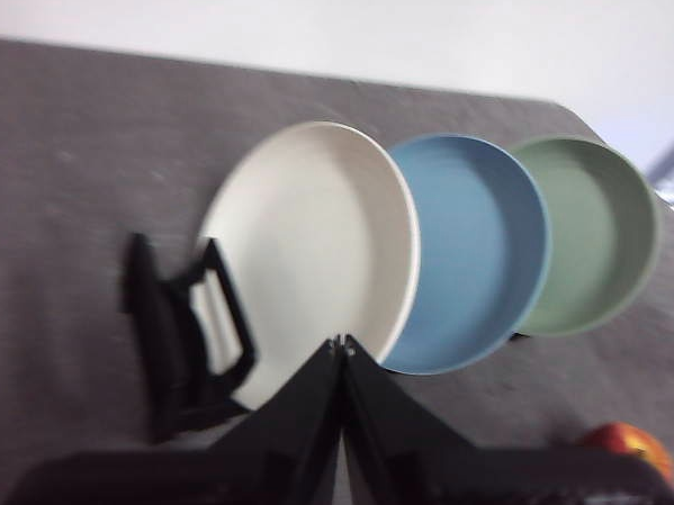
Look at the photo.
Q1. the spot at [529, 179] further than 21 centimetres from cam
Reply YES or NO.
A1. YES

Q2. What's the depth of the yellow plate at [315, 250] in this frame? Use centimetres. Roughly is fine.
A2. 38

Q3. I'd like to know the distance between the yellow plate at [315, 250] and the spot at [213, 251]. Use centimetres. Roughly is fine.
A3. 7

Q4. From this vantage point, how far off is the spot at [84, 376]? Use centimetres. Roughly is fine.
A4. 36

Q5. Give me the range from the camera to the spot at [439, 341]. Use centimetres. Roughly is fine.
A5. 40

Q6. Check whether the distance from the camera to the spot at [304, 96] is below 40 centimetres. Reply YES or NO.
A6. NO

